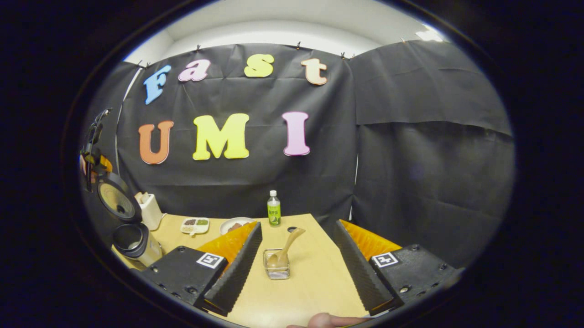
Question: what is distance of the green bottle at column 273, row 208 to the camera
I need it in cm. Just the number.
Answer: 65.7

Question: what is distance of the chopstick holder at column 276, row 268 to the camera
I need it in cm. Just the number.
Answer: 33.5

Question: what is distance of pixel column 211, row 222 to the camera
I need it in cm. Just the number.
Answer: 65.2

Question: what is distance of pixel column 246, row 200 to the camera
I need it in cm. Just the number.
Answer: 86.2

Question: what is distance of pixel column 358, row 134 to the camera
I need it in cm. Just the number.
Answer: 103.7

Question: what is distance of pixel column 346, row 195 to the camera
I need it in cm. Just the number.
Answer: 106.3

